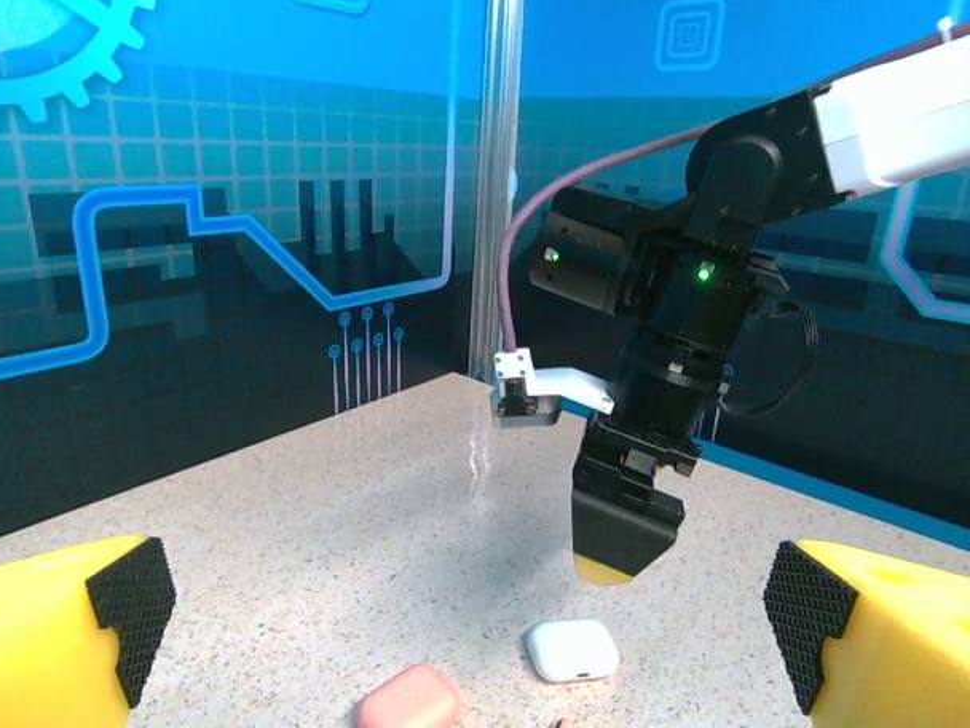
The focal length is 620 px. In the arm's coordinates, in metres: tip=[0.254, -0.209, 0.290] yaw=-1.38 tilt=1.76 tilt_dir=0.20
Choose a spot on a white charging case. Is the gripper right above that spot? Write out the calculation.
White charging case: pixel (575, 648)
Spot straight below the gripper: below the picture
Gap right in the picture ≈ 0.083 m
Gap up in the picture ≈ 0.266 m
Picture right, in the arm's axes = (cos(yaw), sin(yaw)) = (cos(-1.38), sin(-1.38)) = (0.190, -0.982)
Picture up, in the arm's axes = (-sin(yaw), cos(yaw)) = (0.982, 0.190)
Move = gap right × picture right + gap up × picture up = 0.083 × (0.190, -0.982) + 0.266 × (0.982, 0.190) = (0.277, -0.031) m
Target = tip + move = (0.254, -0.209) + (0.277, -0.031) = (0.531, -0.240) m
Distance to move = √(0.277² + (-0.031)²) = 0.279 m
Lined up (within 0.02 m)? 0.279 ≥ 0.02, so no
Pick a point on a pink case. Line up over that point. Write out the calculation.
Pink case: pixel (418, 696)
Spot straight below the gripper: below the picture
Gap right in the picture ≈ -0.019 m
Gap up in the picture ≈ 0.222 m
Picture right, in the arm's axes = (cos(yaw), sin(yaw)) = (cos(-1.38), sin(-1.38)) = (0.190, -0.982)
Picture up, in the arm's axes = (-sin(yaw), cos(yaw)) = (0.982, 0.190)
Move = gap right × picture right + gap up × picture up = -0.019 × (0.190, -0.982) + 0.222 × (0.982, 0.190) = (0.214, 0.061) m
Target = tip + move = (0.254, -0.209) + (0.214, 0.061) = (0.468, -0.148) m
Distance to move = √(0.214² + 0.061²) = 0.223 m
Lined up already (within 0.02 m)? 0.223 ≥ 0.02, so no
